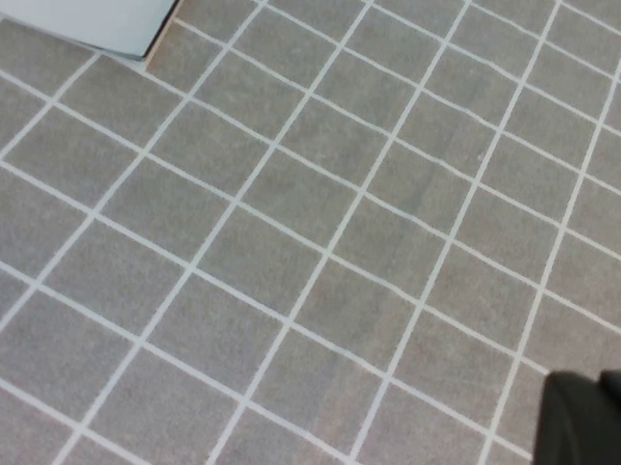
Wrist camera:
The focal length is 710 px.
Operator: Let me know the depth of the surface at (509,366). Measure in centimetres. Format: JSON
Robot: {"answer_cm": 32.1}
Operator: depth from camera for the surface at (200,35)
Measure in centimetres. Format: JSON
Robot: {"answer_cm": 36.9}
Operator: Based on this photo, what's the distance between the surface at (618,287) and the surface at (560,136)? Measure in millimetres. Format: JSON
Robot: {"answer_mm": 90}
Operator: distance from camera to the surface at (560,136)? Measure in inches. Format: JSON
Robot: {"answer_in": 15.5}
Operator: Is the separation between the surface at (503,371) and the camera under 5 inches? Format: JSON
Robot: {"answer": false}
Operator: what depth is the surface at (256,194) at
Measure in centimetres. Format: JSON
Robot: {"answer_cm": 33.3}
